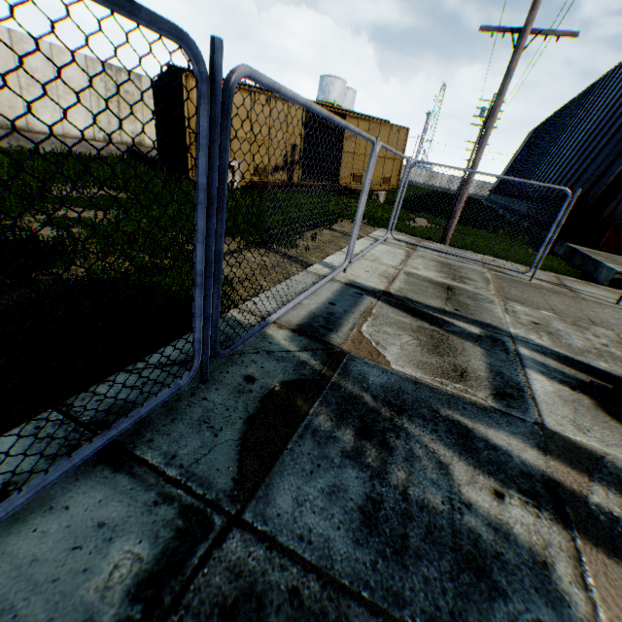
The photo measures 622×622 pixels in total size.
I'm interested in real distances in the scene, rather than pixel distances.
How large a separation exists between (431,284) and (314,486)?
5.05 metres

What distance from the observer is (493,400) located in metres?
3.04

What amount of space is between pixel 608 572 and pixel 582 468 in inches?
33.4

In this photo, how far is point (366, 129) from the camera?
15898 mm

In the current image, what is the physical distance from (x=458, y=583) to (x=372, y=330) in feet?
8.42

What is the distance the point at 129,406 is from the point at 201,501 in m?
0.91

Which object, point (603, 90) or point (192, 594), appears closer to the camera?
point (192, 594)

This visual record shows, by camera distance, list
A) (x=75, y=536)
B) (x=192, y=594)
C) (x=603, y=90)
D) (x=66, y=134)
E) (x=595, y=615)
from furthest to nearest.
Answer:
(x=603, y=90), (x=66, y=134), (x=595, y=615), (x=75, y=536), (x=192, y=594)

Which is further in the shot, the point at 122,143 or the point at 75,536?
the point at 122,143

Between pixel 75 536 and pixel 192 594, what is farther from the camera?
pixel 75 536

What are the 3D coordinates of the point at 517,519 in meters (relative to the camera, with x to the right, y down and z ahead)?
(1.31, 1.32, 1.97)

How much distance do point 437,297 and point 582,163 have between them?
18.5 m

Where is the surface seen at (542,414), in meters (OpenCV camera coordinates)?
(2.23, 1.00, 2.99)

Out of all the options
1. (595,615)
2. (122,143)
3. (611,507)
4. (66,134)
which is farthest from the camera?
(122,143)

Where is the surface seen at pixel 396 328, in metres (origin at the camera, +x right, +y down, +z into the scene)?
(1.12, 0.22, 4.08)

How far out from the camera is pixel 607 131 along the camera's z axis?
16.0 metres

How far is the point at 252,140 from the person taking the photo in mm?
12281

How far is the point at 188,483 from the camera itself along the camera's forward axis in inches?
70.6

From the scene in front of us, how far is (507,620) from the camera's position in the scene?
58.7 inches

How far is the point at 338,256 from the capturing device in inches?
262

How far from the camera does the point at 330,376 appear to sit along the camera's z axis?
2.92 m

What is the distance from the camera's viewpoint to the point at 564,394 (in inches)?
133

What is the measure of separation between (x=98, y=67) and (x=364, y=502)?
17.7 meters
